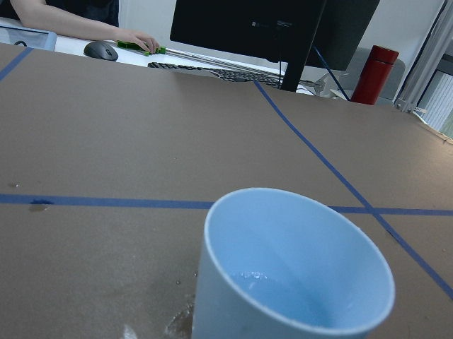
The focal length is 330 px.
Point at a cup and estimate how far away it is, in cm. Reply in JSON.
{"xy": [288, 270], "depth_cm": 17.3}
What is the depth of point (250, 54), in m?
0.758
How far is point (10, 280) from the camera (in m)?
0.178
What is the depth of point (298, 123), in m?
0.515
